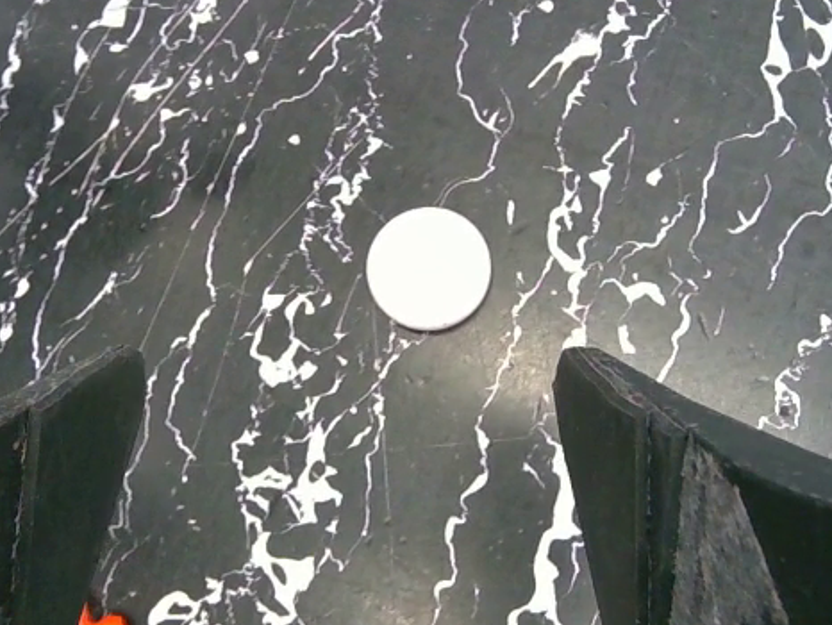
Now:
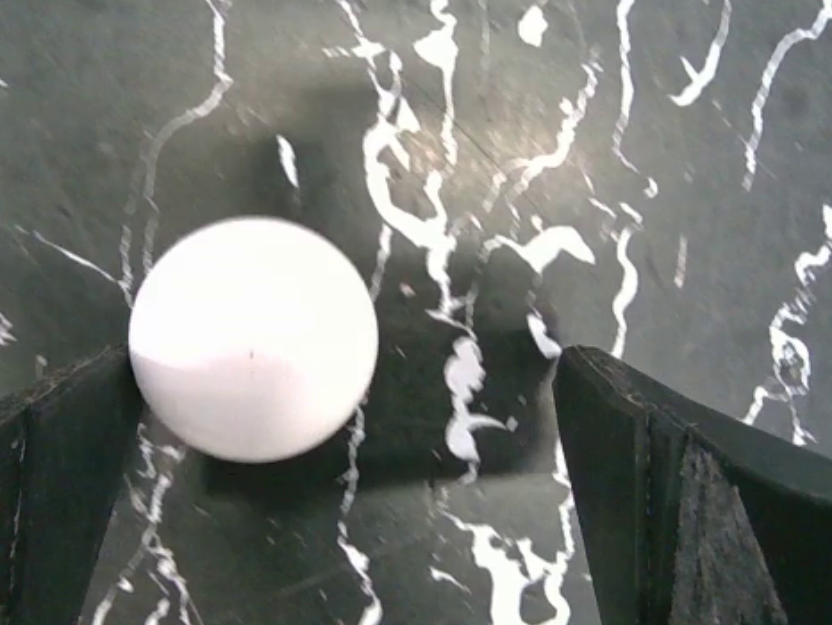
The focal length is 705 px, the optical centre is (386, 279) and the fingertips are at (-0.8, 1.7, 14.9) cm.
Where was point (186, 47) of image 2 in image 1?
[478, 150]
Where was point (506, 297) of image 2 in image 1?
[608, 311]
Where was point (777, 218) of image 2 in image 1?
[787, 312]
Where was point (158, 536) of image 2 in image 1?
[379, 387]
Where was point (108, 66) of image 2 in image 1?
[439, 150]
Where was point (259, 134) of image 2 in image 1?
[500, 196]
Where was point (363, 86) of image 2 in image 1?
[557, 186]
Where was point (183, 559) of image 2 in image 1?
[388, 405]
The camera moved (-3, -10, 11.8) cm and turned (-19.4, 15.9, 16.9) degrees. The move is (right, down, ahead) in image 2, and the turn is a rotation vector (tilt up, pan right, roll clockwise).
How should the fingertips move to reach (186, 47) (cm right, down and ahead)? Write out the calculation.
In image 1: (478, 150)
Lens distortion: small
Corrected for the turn = (478, 150) rotated by (19.4, -15.9, -16.9) degrees = (194, -120)
Disparity in y = -120 - 47 = -167 px
Pixels from centre = -120 - 279 = -399 px
Depth = (focal length · move down - pixels from centre · move ahead) / disparity = (705 · (-10) - (-399) · 11.8) / (-167) = (-7050 - (-4708.2)) / (-167) = -2341.8 / (-167) = 14.0 cm
Right of the camera = (x - centre x) · depth / focal length = (186 - 386) · 14.0 / 705 = -4.0 cm
Down from the camera = (y - centre y) · depth / focal length = (47 - 279) · 14.0 / 705 = -4.6 cm
Offset = (right, down, depth) - fingertips = (-4.0, -4.6, 14.0) - (-0.8, 1.7, 14.9) = (-3.2, -6.3, -0.9) cm
Between the fingers? no
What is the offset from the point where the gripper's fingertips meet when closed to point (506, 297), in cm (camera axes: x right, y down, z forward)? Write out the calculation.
In image 1: (608, 311)
Lens distortion: small
Corrected for the turn = (608, 311) rotated by (19.4, -15.9, -16.9) degrees = (377, 33)
Disparity in y = 33 - 297 = -264 px
Pixels from centre = 33 - 279 = -246 px
Depth = (focal length · move down - pixels from centre · move ahead) / disparity = (705 · (-10) - (-246) · 11.8) / (-264) = (-7050 - (-2902.8)) / (-264) = -4147.2 / (-264) = 15.7 cm
Right of the camera = (x - centre x) · depth / focal length = (506 - 386) · 15.7 / 705 = 2.7 cm
Down from the camera = (y - centre y) · depth / focal length = (297 - 279) · 15.7 / 705 = 0.4 cm
Offset = (right, down, depth) - fingertips = (2.7, 0.4, 15.7) - (-0.8, 1.7, 14.9) = (3.5, -1.3, 0.8) cm
Between the fingers? maybe
